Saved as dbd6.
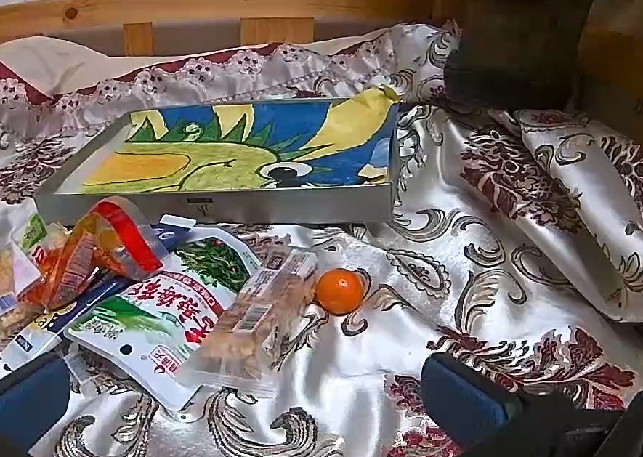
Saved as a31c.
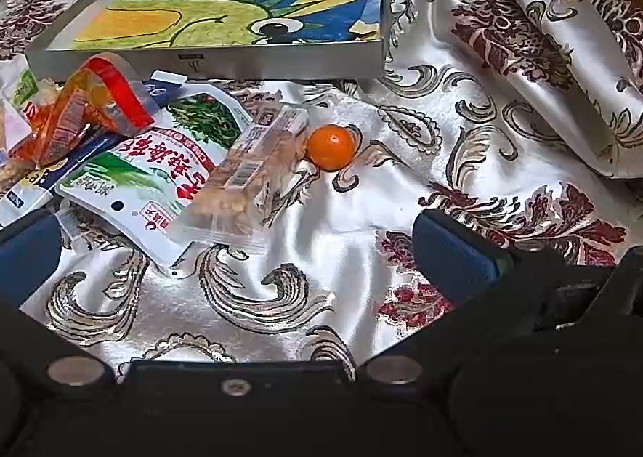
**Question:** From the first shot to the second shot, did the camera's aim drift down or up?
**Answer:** down

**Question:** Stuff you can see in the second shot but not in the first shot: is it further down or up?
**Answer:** down

